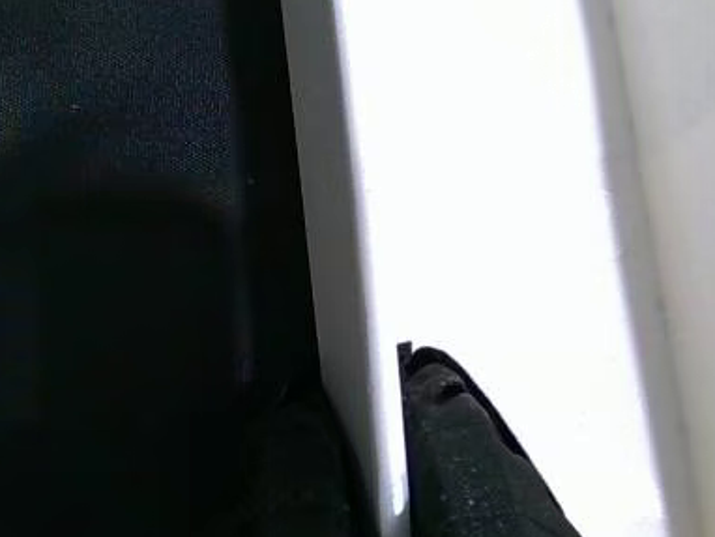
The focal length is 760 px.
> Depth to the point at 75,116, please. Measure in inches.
4.1
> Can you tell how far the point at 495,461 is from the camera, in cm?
7.0
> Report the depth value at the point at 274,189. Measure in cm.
11.3
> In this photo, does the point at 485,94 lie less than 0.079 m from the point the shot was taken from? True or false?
false
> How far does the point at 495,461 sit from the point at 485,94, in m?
0.086
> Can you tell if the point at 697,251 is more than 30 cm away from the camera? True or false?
false
